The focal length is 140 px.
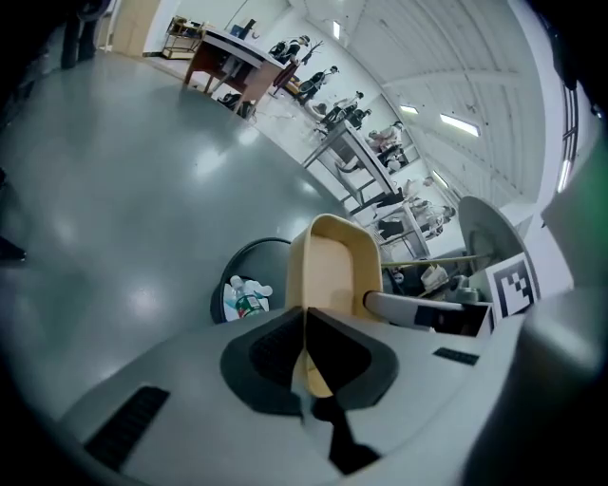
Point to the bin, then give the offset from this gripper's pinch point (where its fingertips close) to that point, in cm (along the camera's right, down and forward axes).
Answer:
[237,271], offset (-22.6, 4.9, 33.3)

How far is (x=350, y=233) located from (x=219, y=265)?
1.387 feet

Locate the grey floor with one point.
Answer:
(123, 190)

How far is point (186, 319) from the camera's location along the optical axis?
29.7cm

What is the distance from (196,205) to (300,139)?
243.2 cm

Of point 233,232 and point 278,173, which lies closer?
point 233,232

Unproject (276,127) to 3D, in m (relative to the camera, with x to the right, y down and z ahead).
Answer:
(-0.389, -1.660, 1.785)

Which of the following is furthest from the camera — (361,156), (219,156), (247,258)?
(361,156)

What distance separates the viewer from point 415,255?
166.2 cm

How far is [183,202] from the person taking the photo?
0.404 metres

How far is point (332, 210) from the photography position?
3.593 ft

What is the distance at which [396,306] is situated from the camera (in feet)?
0.404

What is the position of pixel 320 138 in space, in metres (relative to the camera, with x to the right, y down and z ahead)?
(0.424, -2.512, 3.092)

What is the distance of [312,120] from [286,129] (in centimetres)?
241.4

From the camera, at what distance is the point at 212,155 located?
544 mm

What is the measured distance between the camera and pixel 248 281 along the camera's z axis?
1.411 feet

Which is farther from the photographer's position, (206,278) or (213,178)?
(213,178)

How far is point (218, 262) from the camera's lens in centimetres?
42.1

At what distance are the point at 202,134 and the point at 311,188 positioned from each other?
0.750 metres
